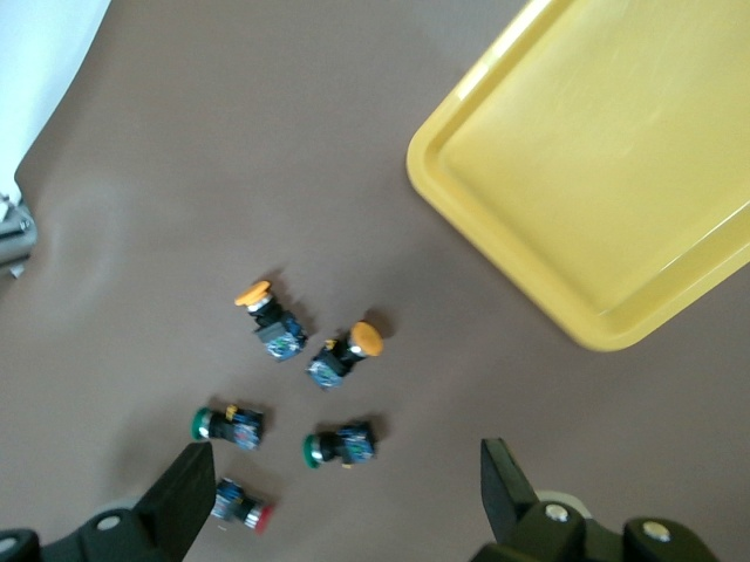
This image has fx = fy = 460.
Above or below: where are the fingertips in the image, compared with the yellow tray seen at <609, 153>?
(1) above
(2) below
(2)
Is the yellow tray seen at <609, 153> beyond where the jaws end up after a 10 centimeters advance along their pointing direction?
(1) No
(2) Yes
(2)
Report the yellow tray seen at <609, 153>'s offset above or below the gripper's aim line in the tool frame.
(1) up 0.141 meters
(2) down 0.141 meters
(1)
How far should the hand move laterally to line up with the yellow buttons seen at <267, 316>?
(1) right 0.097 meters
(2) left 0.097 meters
(2)
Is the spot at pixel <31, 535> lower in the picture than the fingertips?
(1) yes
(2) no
(1)
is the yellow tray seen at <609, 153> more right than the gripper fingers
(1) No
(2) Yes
(2)
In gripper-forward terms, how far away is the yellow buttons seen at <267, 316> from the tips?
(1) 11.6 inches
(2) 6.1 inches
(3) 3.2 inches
(1)
